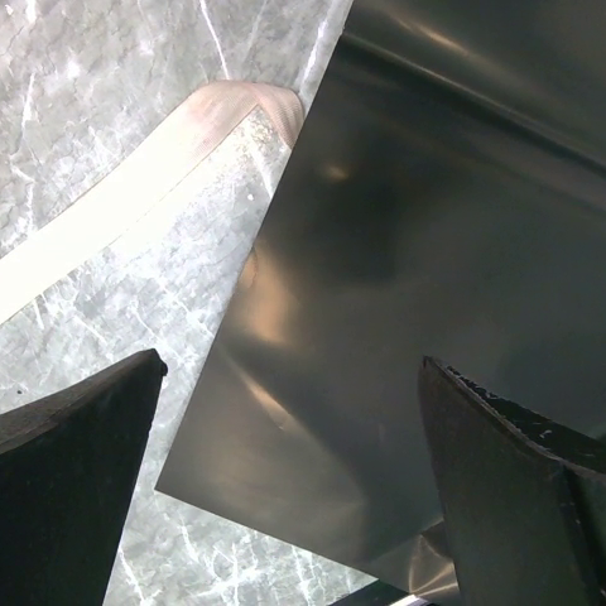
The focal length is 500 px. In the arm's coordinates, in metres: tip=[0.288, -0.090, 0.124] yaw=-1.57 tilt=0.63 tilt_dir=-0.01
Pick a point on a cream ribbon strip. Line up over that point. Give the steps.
Cream ribbon strip: at (177, 145)
Where the gripper would land: (295, 285)
Offset right in the picture ≈ -0.058 m
Offset up in the picture ≈ 0.070 m
Picture right, in the arm's axes = (cos(yaw), sin(yaw)) = (cos(-1.57), sin(-1.57)) = (0.001, -1.000)
Picture up, in the arm's axes = (-sin(yaw), cos(yaw)) = (1.000, 0.001)
Move = offset right * picture right + offset up * picture up = -0.058 * (0.001, -1.000) + 0.070 * (1.000, 0.001) = (0.070, 0.058) m
Target = tip + move = (0.288, -0.090) + (0.070, 0.058) = (0.358, -0.032) m
Distance to move = sqrt(0.070^2 + 0.058^2) = 0.091 m
Already lined up (within 0.02 m)? 0.091 >= 0.02, so no
